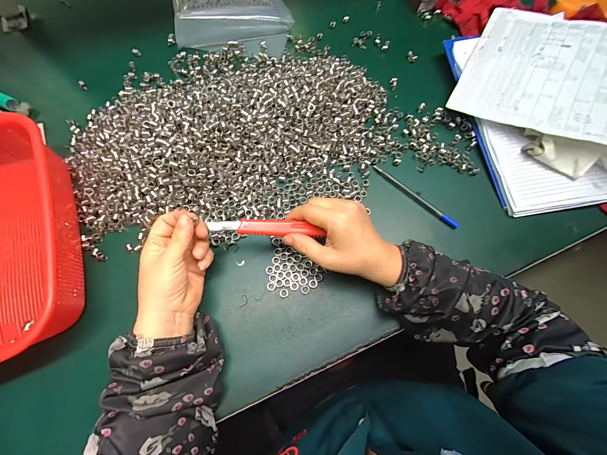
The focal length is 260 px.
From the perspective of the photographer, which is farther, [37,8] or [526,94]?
[37,8]

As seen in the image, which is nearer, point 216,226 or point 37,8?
point 216,226

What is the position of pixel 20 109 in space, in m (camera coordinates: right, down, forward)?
(-0.451, -0.188, 0.407)

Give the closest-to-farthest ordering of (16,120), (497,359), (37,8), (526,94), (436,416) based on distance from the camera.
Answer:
(436,416) → (497,359) → (16,120) → (526,94) → (37,8)

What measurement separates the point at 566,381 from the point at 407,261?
14.6cm

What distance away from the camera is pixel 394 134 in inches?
15.92

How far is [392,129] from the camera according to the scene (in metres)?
0.405

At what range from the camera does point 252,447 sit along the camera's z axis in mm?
413

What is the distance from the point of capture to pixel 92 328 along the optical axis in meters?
0.324

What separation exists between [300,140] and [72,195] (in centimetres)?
32.7

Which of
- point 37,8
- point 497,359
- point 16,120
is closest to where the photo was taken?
point 497,359

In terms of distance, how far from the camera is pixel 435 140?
15.96 inches

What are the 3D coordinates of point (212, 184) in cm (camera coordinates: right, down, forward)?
(-12.8, -6.1, 36.1)

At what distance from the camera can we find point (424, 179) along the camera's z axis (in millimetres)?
389

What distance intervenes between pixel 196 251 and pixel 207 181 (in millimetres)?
123

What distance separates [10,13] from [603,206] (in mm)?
1049

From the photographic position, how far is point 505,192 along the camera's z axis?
1.192 feet

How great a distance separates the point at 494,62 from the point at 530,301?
36.5 centimetres

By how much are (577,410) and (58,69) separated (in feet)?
3.021

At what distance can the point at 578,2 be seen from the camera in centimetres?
45.8

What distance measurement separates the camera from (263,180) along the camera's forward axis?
1.215 ft

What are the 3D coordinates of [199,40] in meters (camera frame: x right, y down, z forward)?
(-0.189, -0.341, 0.467)
